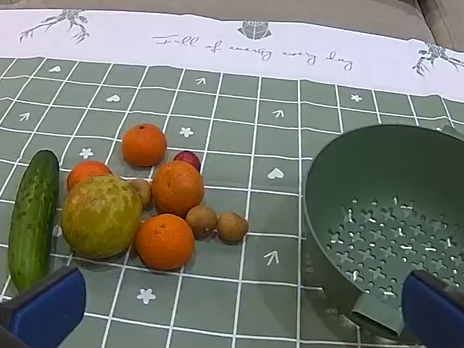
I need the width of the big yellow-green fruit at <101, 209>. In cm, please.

~6.1 centimeters

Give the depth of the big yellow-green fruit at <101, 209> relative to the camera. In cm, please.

~36.0 centimeters

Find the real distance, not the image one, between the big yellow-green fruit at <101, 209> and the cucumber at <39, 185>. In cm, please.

~8.4 centimeters

